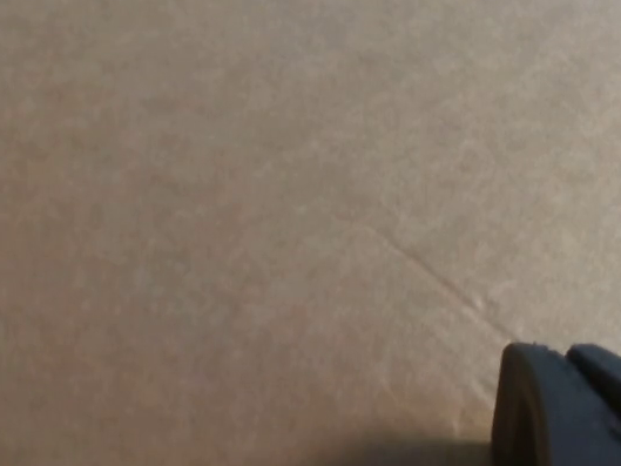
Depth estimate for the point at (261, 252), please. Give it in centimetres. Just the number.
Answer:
14.9
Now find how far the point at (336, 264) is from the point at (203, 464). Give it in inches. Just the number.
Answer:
1.9
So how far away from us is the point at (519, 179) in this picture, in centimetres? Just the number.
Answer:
17.0
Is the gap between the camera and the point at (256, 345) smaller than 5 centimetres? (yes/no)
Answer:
no
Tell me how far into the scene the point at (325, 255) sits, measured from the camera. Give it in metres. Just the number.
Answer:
0.150
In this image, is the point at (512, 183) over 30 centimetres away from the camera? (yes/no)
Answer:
no
